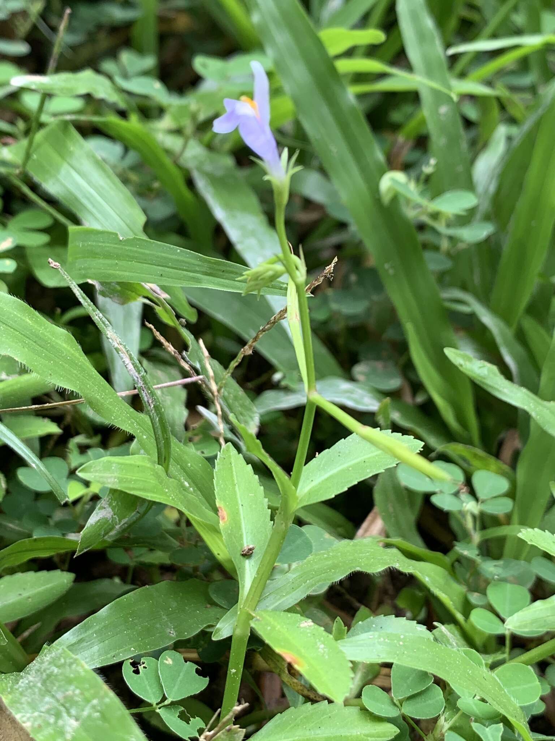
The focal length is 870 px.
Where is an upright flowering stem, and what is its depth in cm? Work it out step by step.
Pixel: (287, 500)
Edge pixels: (224, 715), (287, 181)
Size in pixels = sqrt((287 - 224)^2 + (715 - 181)^2) = 538 px
Real size: about 6.1 cm
Depth = focal length * real size / size in pixels = 870 * 6.1 / 538 = 9.9 cm
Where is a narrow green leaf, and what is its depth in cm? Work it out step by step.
Pixel: (340, 569)
Edge pixels: (220, 620), (442, 569)
Size in pixels = sqrt((442 - 220)^2 + (620 - 569)^2) = 228 px
Real size: about 2.8 cm
Depth = focal length * real size / size in pixels = 870 * 2.8 / 228 = 10.7 cm
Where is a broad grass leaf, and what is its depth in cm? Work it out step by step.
Pixel: (150, 262)
Edge pixels: (70, 249), (285, 287)
Size in pixels = sqrt((285 - 70)^2 + (287 - 249)^2) = 218 px
Real size: about 3.0 cm
Depth = focal length * real size / size in pixels = 870 * 3.0 / 218 = 12.0 cm
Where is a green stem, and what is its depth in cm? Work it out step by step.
Pixel: (252, 603)
Edge pixels: (221, 716), (288, 498)
Size in pixels = sqrt((288 - 221)^2 + (716 - 498)^2) = 228 px
Real size: about 2.6 cm
Depth = focal length * real size / size in pixels = 870 * 2.6 / 228 = 9.9 cm
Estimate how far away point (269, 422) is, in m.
0.149
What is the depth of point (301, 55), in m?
0.160
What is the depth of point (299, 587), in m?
0.103
